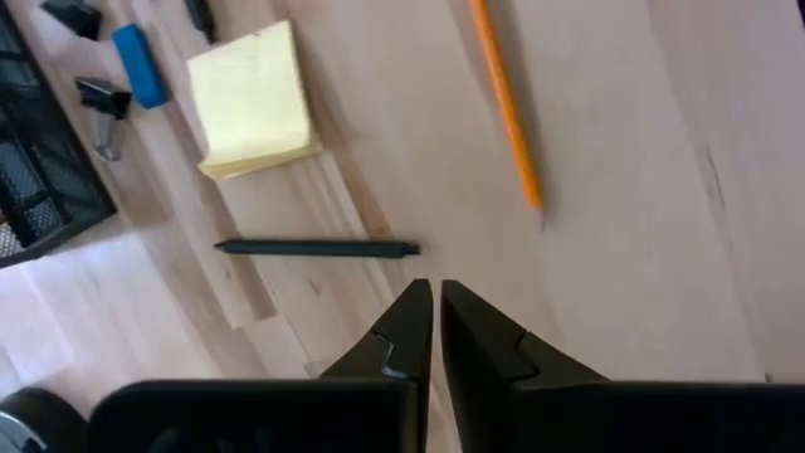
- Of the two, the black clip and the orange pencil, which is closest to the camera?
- the orange pencil
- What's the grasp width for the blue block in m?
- 0.021 meters
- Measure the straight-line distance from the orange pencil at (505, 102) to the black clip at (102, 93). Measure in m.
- 0.261 meters
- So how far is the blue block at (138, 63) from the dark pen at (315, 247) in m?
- 0.164 meters
